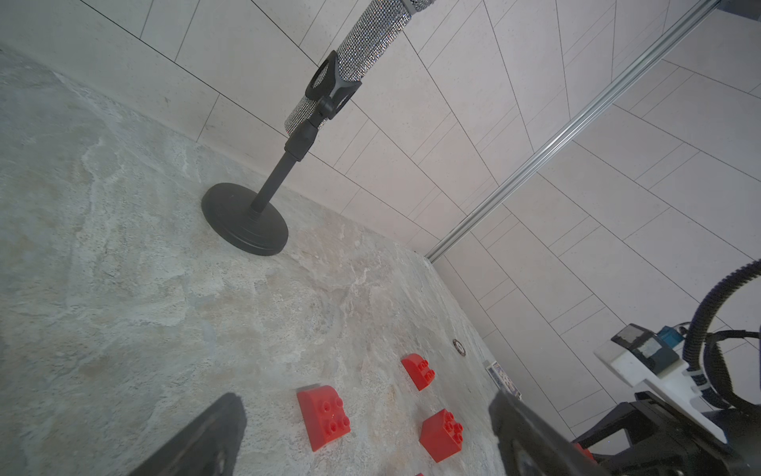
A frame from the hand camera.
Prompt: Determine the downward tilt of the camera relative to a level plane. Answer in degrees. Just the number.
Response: 18

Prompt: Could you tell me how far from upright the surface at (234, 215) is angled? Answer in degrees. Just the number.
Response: 84

